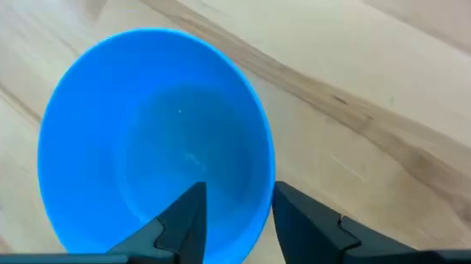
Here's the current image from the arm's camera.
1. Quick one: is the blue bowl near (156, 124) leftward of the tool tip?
yep
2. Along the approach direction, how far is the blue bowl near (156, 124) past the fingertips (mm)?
53mm
